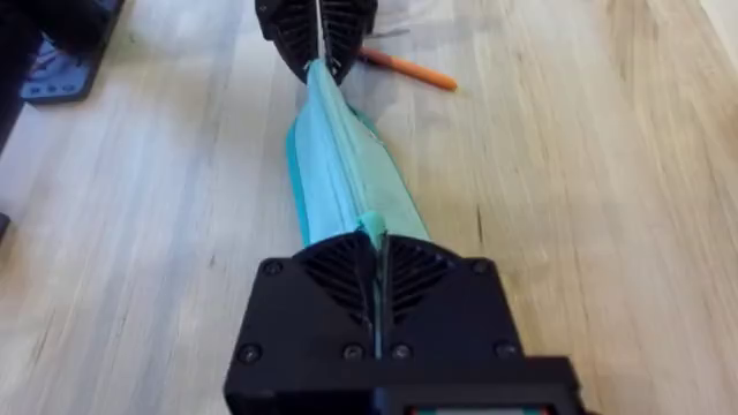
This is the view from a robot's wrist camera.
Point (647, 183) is 0 cm above the table.
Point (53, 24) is 4 cm above the table.
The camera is 31 cm above the table.
